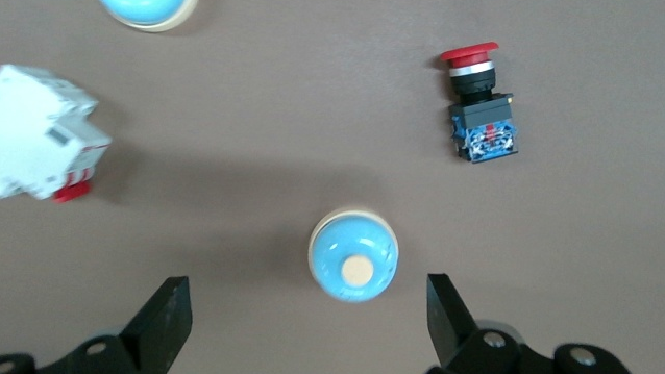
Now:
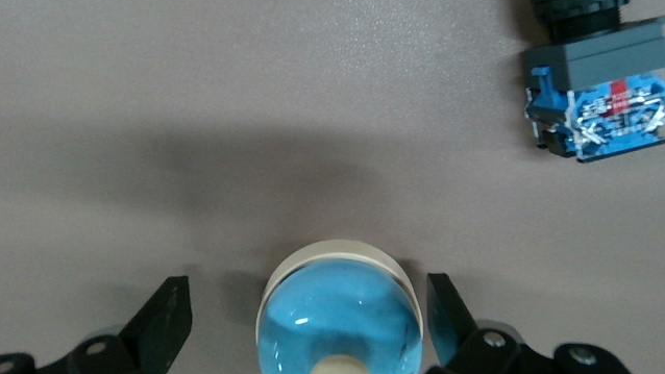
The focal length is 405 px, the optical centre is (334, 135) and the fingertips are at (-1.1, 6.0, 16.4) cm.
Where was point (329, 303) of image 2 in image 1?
[348, 235]
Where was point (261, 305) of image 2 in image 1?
[312, 239]
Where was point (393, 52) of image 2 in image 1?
[382, 106]
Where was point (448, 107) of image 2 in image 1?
[411, 135]
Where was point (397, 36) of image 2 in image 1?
[384, 98]
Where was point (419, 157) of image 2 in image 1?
[395, 161]
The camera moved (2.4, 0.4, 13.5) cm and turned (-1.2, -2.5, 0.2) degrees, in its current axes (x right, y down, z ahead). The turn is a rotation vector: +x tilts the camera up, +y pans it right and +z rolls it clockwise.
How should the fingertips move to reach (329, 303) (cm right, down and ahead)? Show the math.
Same point in image 1: (348, 235)
Lens distortion: small
Corrected for the turn = (348, 235) rotated by (1.2, 2.5, -0.2) degrees = (366, 226)
Parallax in y = 226 - 303 = -77 px
Pixels from centre = 226 - 135 = 91 px
Depth = (focal length · move down - pixels from centre · move ahead) / parallax = (405 · 0.4 - 91 · 13.5) / (-77) = (162 - 1228.5) / (-77) = -1066.5 / (-77) = 13.9 cm
Right of the camera = (x - centre x) · depth / focal length = (329 - 334) · 13.9 / 405 = -0.2 cm
Down from the camera = (y - centre y) · depth / focal length = (303 - 135) · 13.9 / 405 = 5.8 cm
Offset = (right, down, depth) - fingertips = (-0.2, 5.8, 13.9) - (-1.1, 6.0, 16.4) = (0.9, -0.2, -2.5) cm
Is that point where the fingertips would close? yes
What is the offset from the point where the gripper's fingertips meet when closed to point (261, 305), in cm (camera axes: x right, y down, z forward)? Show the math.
Same point in image 1: (312, 239)
Lens distortion: small
Corrected for the turn = (312, 239) rotated by (1.2, 2.5, -0.2) degrees = (330, 230)
Parallax in y = 230 - 305 = -75 px
Pixels from centre = 230 - 135 = 95 px
Depth = (focal length · move down - pixels from centre · move ahead) / parallax = (405 · 0.4 - 95 · 13.5) / (-75) = (162 - 1282.5) / (-75) = -1120.5 / (-75) = 14.9 cm
Right of the camera = (x - centre x) · depth / focal length = (261 - 334) · 14.9 / 405 = -2.7 cm
Down from the camera = (y - centre y) · depth / focal length = (305 - 135) · 14.9 / 405 = 6.3 cm
Offset = (right, down, depth) - fingertips = (-2.7, 6.3, 14.9) - (-1.1, 6.0, 16.4) = (-1.6, 0.3, -1.5) cm
Is that point where the fingertips would close? yes
